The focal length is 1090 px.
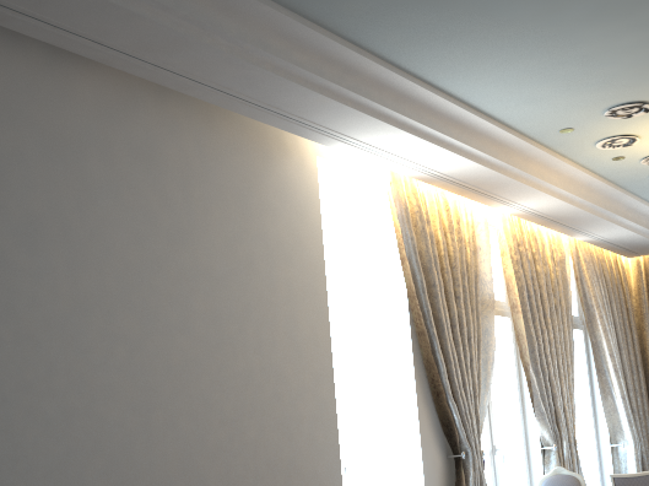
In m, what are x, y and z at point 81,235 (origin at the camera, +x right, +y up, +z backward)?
(-1.50, 0.04, -6.89)

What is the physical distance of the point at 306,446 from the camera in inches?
333

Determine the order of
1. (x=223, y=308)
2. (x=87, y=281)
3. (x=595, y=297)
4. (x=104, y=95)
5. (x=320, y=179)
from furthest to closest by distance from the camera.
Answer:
(x=595, y=297)
(x=320, y=179)
(x=223, y=308)
(x=104, y=95)
(x=87, y=281)

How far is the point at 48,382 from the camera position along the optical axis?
21.1 feet

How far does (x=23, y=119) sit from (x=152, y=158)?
1.11m

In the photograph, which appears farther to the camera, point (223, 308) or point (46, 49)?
point (223, 308)

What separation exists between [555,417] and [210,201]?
597 cm

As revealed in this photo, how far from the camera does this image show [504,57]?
8087 millimetres

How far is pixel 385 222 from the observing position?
413 inches

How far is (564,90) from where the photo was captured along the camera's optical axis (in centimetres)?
891

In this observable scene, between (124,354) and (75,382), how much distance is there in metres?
0.46

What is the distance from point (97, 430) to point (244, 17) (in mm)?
2703

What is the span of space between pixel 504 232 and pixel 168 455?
20.5ft

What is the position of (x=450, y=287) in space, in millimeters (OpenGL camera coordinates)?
(1246, -441, -10660)

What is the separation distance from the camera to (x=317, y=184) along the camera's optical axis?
9.28 metres

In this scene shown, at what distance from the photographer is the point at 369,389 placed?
10.3m

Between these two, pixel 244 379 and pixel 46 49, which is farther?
pixel 244 379

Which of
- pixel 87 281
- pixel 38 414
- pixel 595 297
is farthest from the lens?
pixel 595 297

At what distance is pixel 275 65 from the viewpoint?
24.2ft

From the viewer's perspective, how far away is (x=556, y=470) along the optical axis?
11.4 metres

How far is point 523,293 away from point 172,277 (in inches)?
227

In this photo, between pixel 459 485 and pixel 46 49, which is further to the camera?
pixel 459 485

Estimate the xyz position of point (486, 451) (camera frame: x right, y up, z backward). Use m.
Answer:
(1.74, -2.24, -11.53)
